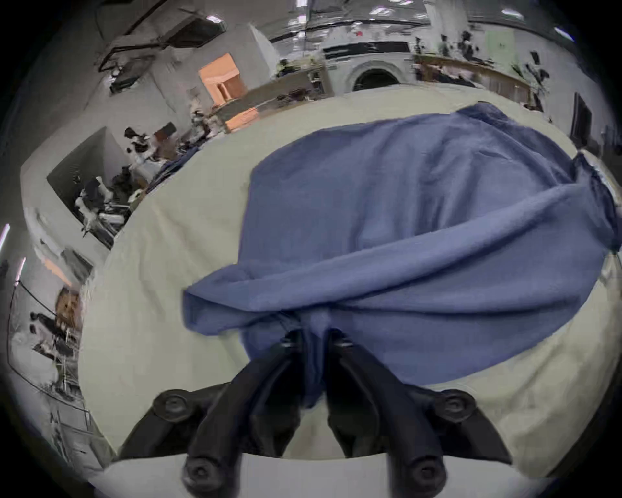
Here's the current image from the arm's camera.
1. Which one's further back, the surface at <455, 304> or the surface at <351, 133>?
It's the surface at <351, 133>.
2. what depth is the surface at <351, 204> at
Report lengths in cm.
It's roughly 13.0 cm from the lens.
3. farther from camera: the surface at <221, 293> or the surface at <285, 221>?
The surface at <285, 221>.
